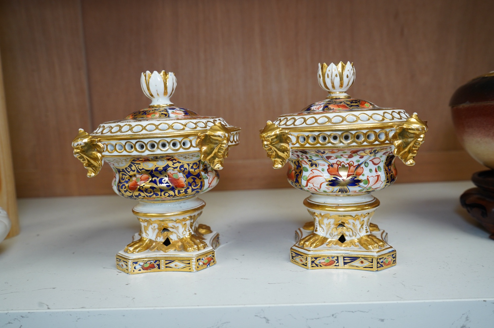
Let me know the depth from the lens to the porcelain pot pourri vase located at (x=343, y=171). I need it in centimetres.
~37.3 cm
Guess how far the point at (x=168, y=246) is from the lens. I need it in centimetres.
~39.6 cm
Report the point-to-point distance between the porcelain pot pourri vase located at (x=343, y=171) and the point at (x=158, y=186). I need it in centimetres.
~12.7 cm
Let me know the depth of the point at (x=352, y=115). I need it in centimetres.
~35.3 cm
